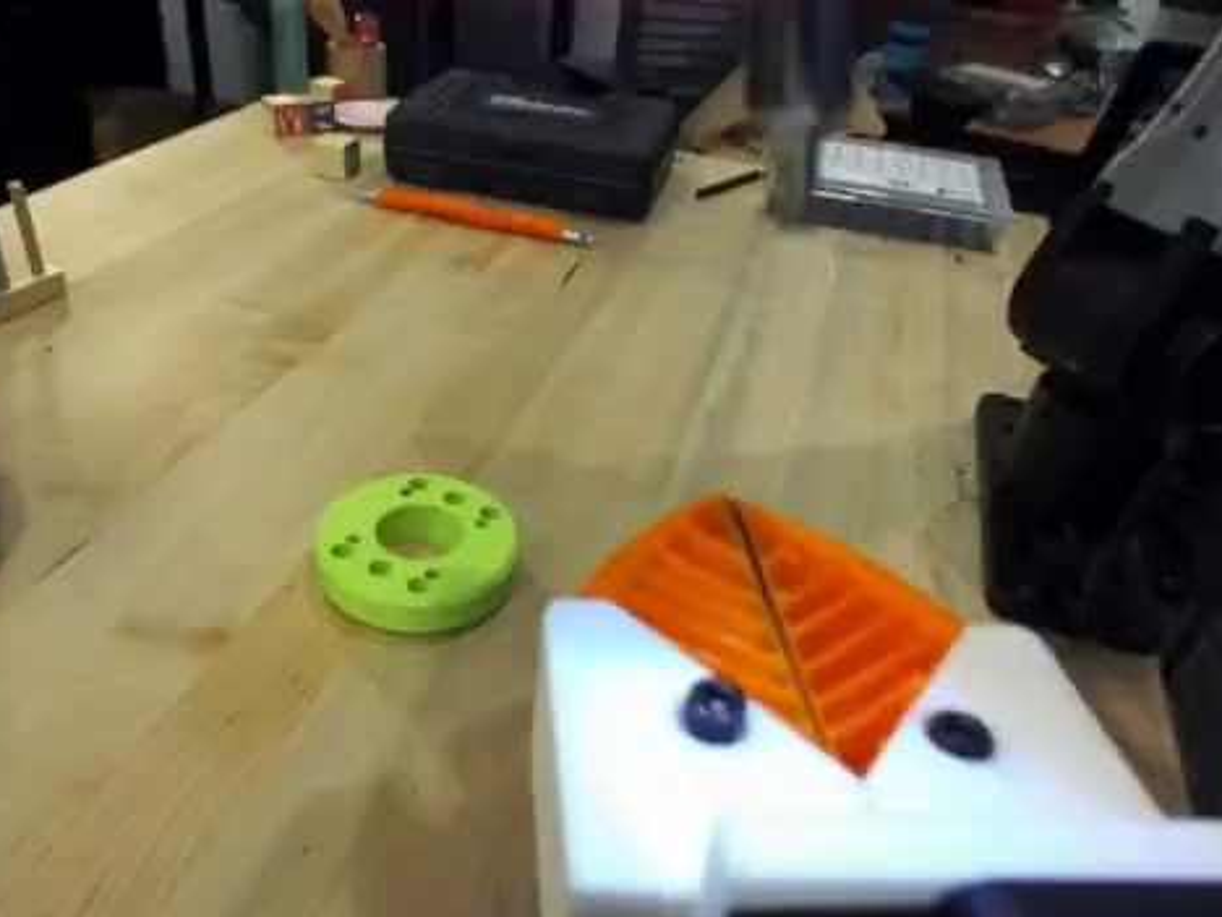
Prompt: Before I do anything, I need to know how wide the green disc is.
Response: 8.4 cm

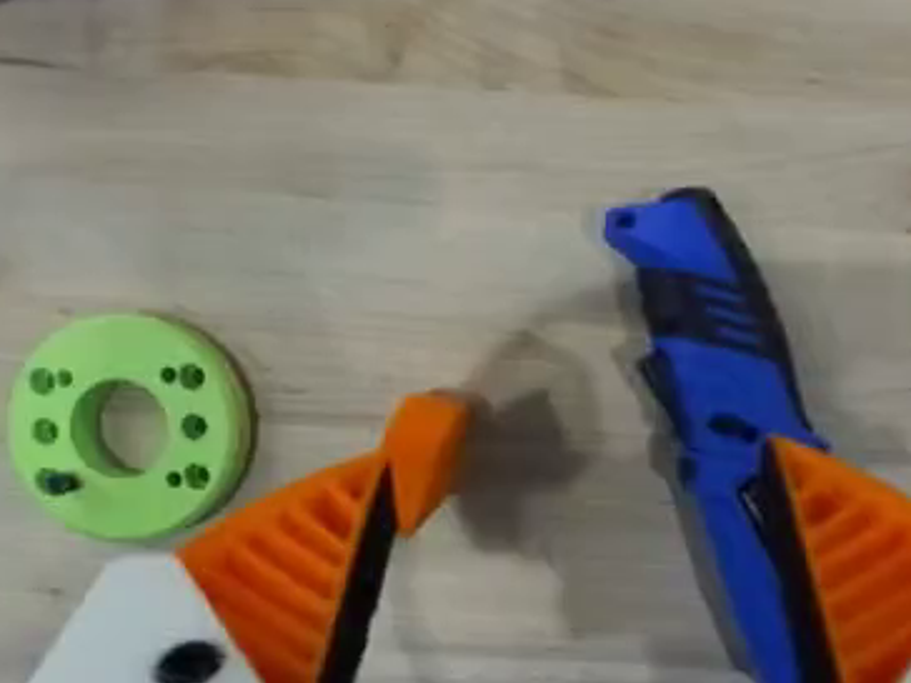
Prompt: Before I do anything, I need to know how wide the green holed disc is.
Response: 9.2 cm

